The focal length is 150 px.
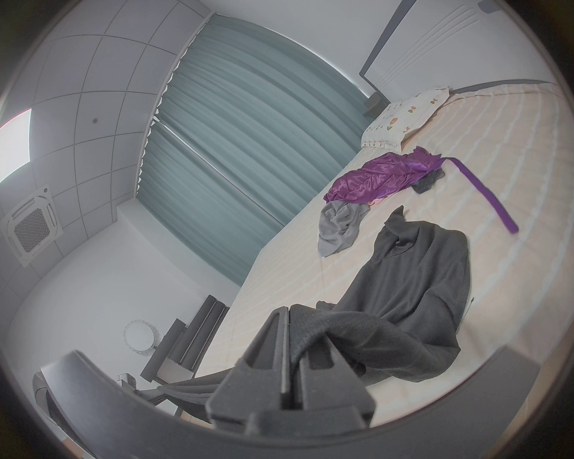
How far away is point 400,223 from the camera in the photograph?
1.012 ft

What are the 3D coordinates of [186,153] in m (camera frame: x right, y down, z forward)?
(-1.345, -1.030, 1.725)

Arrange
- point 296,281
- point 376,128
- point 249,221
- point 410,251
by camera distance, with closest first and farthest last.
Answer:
point 410,251 < point 296,281 < point 376,128 < point 249,221

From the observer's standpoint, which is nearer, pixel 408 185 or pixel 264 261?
pixel 408 185

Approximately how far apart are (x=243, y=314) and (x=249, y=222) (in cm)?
142.5

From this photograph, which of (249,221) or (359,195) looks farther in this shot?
(249,221)

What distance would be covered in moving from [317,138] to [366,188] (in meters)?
1.232

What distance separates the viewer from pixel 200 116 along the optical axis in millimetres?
1466

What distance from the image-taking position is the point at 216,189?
191.1 cm

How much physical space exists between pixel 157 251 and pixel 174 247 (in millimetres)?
316

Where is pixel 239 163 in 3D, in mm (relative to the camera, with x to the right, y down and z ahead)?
(-558, -785, 1700)

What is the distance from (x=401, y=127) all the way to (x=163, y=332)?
3379 millimetres

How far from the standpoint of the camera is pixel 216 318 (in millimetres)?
2202

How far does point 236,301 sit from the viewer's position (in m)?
1.131

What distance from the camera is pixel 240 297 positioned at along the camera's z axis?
43.80 inches

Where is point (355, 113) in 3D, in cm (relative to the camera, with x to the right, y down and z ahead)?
(69.0, -115.7, 124.0)

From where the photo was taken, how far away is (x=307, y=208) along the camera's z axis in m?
1.355

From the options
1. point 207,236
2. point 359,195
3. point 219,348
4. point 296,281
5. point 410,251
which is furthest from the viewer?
point 207,236

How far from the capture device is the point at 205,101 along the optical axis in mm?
1371

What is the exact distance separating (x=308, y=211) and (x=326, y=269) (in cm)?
79.1

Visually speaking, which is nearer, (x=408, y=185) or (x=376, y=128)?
(x=408, y=185)

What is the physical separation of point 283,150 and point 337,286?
154.7 centimetres

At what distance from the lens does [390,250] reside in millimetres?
306
